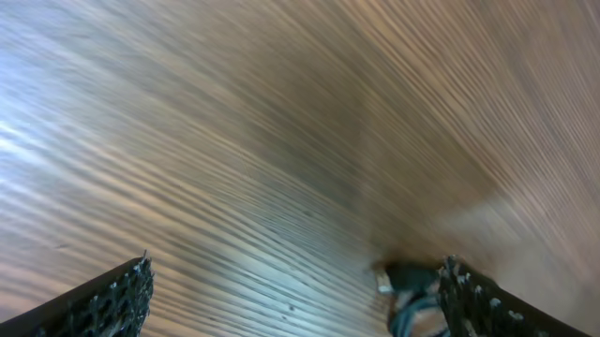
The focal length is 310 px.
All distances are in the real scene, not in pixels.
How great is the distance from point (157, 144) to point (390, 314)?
0.23 metres

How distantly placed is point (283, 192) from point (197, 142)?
2.24 inches

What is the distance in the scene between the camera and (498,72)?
0.18 m

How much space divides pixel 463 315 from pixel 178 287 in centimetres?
16.6

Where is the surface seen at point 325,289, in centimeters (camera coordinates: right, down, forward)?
(1.9, 9.1, 22.8)

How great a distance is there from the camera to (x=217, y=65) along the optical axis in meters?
0.14

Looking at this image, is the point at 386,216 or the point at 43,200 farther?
the point at 386,216

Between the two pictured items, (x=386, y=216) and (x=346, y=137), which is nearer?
(x=346, y=137)

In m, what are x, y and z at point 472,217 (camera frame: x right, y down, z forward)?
(0.134, 0.038, 0.237)

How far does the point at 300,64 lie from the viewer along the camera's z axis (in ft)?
0.49

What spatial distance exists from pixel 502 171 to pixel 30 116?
0.28 meters

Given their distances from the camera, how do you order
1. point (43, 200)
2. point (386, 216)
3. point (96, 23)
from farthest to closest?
1. point (386, 216)
2. point (43, 200)
3. point (96, 23)

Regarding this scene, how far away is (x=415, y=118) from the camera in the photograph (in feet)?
0.60

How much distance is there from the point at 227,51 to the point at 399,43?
90 millimetres

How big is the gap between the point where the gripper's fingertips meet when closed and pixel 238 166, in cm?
8.5

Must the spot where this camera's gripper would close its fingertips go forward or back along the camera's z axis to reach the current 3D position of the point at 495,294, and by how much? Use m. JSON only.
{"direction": "back", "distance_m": 0.023}

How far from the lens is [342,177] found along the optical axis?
0.19 m

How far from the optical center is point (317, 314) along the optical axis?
237 mm

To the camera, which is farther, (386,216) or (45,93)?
(386,216)

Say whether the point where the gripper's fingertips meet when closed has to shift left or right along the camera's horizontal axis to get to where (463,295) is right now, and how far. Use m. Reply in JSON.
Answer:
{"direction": "right", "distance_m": 0.046}

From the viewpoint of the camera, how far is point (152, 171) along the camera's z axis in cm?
15.4

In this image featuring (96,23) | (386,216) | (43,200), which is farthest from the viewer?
(386,216)

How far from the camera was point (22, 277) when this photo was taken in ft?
0.53

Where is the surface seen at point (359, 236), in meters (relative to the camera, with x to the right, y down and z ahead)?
(0.041, 0.047, 0.213)

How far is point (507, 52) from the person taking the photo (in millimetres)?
181

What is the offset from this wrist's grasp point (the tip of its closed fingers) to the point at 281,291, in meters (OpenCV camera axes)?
(-0.013, 0.053, 0.121)

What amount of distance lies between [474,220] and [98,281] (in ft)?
0.82
